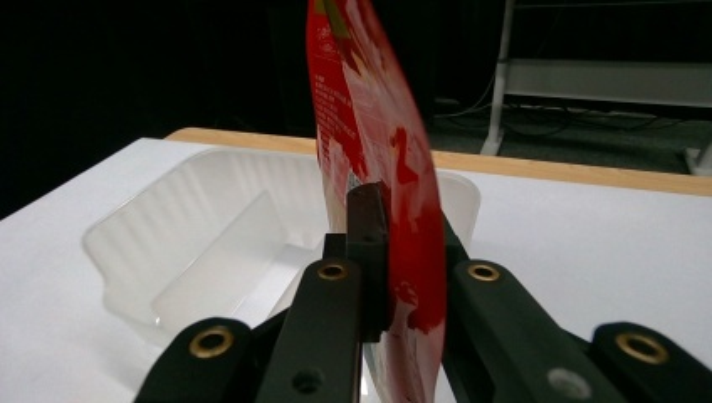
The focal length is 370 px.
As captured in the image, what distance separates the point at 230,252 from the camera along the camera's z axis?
0.268 metres

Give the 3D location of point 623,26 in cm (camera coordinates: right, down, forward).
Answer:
(98.6, -64.3, 132.9)

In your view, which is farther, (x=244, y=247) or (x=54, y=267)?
(x=54, y=267)

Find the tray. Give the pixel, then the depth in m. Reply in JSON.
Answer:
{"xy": [202, 234], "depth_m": 0.316}

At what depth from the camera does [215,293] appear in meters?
0.260

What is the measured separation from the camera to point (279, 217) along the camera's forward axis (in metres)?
0.316

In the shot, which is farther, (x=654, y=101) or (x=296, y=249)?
(x=654, y=101)

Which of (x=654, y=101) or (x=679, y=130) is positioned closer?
(x=654, y=101)

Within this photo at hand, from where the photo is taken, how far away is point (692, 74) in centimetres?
125.4

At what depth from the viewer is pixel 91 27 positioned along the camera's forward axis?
3.531 feet

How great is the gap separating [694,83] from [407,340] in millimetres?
1729

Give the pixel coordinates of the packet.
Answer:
(378, 158)

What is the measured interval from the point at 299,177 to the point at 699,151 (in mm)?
1687

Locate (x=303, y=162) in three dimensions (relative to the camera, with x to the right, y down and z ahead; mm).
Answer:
(-40, -30, 283)

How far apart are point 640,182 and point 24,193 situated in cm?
136.3

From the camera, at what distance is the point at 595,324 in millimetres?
237

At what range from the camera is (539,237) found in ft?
0.996

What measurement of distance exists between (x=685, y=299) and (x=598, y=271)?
0.166 feet

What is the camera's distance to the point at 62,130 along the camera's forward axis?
41.98 inches
